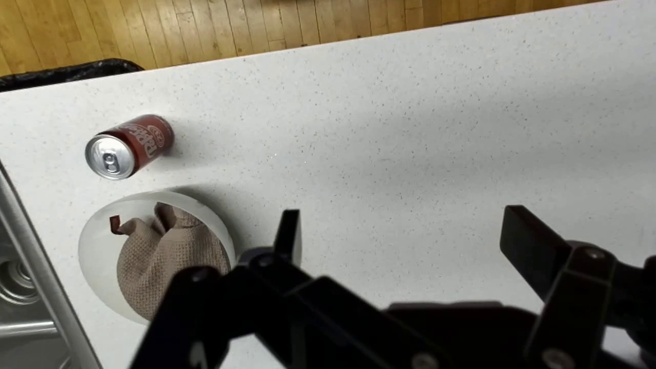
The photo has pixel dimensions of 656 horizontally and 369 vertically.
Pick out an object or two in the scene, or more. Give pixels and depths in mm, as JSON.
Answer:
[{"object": "towel", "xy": [164, 256], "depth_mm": 484}]

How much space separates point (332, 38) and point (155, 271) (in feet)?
3.486

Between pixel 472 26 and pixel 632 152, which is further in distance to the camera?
pixel 632 152

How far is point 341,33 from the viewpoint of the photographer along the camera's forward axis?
131.0 centimetres

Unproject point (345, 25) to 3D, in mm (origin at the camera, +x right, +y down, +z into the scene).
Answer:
(49, -537, 1300)

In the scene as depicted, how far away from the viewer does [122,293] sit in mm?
497

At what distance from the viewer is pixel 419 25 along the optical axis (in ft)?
4.202

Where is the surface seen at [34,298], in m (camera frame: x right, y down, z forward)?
(-0.623, 0.247, 0.785)

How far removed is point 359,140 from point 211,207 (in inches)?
9.35

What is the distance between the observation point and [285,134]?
505 millimetres

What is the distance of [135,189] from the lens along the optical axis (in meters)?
0.542

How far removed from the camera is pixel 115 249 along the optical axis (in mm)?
529

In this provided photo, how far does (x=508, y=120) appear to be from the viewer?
0.490 meters

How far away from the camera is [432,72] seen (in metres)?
0.470

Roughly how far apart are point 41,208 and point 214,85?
33.4 centimetres

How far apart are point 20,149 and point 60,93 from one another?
109 millimetres

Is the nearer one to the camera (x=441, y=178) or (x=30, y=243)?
(x=441, y=178)

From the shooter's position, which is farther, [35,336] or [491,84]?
[35,336]
